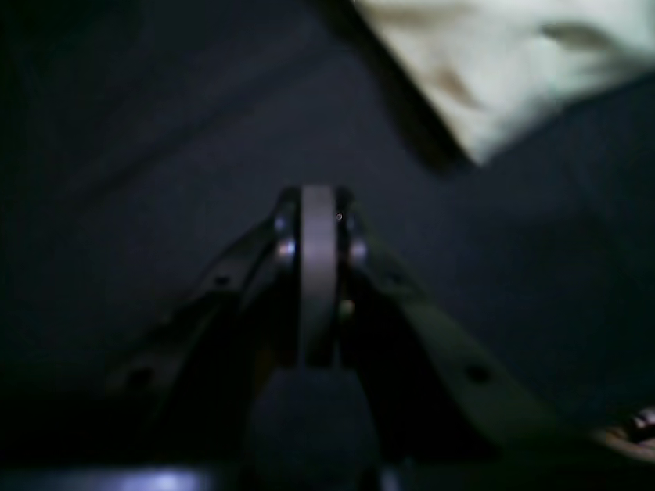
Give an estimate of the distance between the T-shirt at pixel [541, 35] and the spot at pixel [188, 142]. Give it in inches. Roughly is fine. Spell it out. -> seven inches
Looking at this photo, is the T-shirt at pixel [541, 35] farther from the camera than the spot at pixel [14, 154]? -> nope
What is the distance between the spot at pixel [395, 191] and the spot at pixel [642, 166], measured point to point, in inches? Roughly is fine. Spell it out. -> four inches
